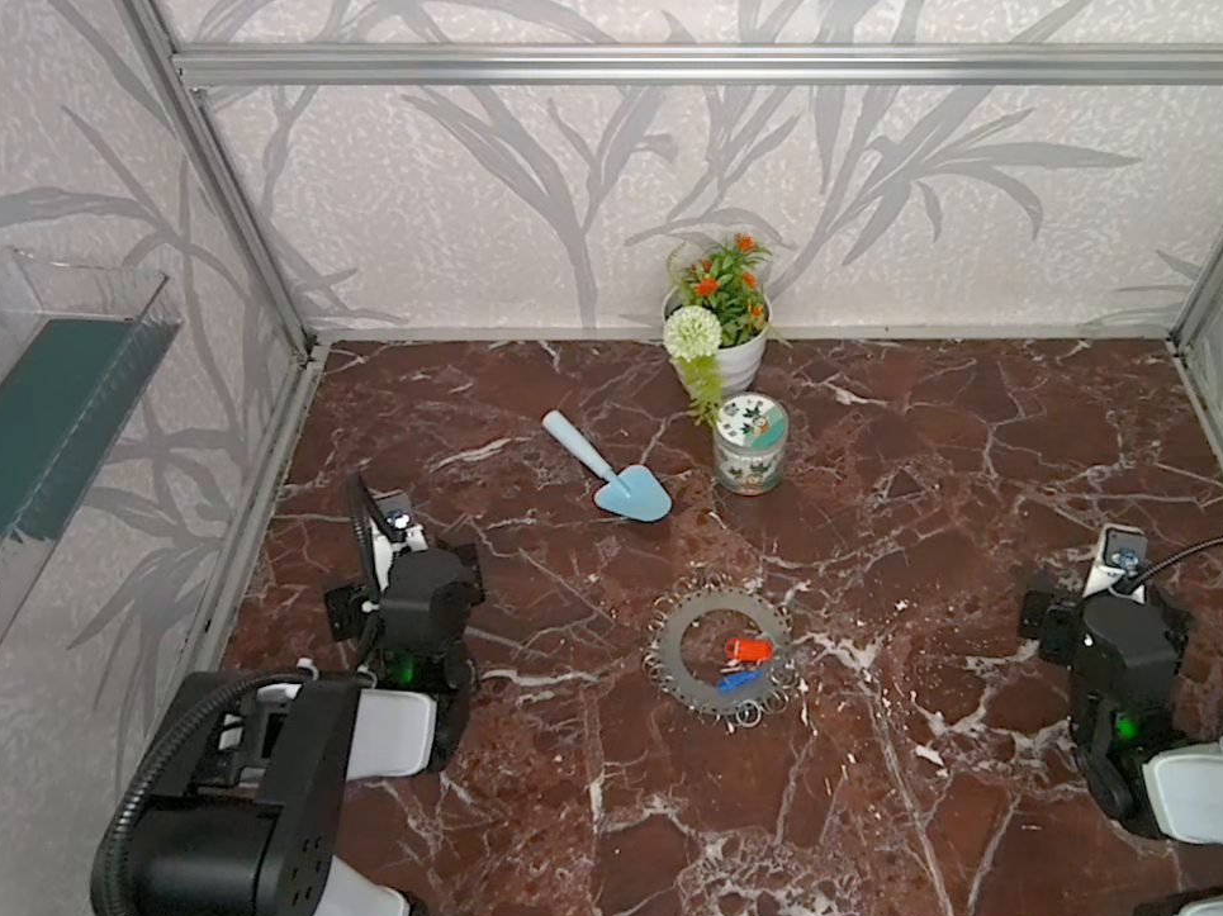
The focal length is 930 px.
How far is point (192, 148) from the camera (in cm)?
101.9
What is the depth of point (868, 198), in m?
1.139
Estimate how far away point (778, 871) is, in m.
0.819
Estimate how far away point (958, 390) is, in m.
1.187
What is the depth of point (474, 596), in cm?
90.3
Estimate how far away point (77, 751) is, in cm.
85.1
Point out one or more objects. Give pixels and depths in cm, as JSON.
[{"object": "potted plant orange flowers", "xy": [717, 313], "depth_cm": 106.0}]
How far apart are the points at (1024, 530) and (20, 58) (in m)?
1.067
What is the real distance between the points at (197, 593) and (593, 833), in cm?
54.3
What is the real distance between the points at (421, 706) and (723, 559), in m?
0.418
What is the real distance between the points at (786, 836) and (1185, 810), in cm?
34.2
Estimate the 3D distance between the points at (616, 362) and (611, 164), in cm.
25.8
